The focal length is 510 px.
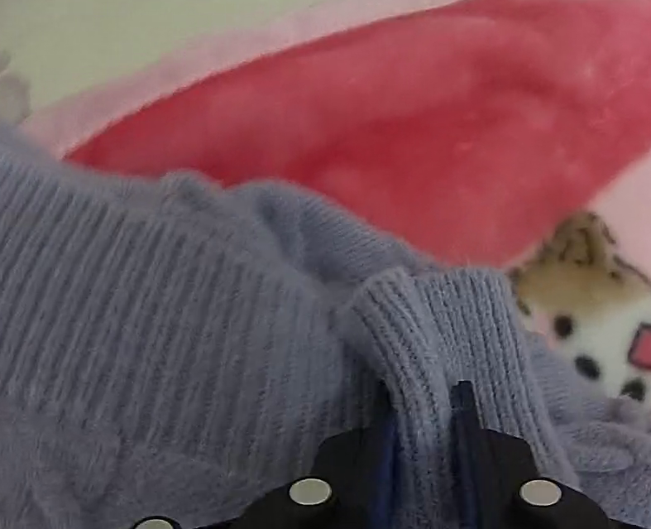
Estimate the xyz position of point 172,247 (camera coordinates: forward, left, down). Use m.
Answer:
(0.131, 0.041, -0.004)

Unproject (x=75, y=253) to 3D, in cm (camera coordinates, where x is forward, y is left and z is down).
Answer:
(12.8, 6.9, -0.3)

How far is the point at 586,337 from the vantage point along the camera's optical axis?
0.180 meters

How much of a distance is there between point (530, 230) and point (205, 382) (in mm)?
146

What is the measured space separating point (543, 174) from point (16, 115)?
11.31 inches

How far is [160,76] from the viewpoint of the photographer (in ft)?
0.645

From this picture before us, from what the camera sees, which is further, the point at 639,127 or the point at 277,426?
the point at 639,127

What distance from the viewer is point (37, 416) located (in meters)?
0.108

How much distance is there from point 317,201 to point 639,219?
0.527 ft

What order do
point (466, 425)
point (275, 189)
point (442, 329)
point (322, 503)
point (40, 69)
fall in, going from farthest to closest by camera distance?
point (40, 69)
point (275, 189)
point (442, 329)
point (466, 425)
point (322, 503)

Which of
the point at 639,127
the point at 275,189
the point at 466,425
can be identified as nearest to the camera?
the point at 466,425

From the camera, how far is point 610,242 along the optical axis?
20.2 centimetres

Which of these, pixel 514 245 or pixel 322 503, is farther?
pixel 514 245

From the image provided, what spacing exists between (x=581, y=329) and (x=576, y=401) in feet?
0.220

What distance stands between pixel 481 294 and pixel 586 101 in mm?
167

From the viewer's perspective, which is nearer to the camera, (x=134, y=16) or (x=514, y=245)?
(x=514, y=245)

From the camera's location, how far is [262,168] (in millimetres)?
186

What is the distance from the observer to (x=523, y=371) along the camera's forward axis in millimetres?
111

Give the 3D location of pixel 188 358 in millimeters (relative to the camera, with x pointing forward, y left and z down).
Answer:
(120, 34, 22)

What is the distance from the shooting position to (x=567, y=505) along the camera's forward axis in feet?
0.214

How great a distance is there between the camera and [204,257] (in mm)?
131

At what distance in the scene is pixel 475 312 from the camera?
118 mm

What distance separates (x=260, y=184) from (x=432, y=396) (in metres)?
0.088
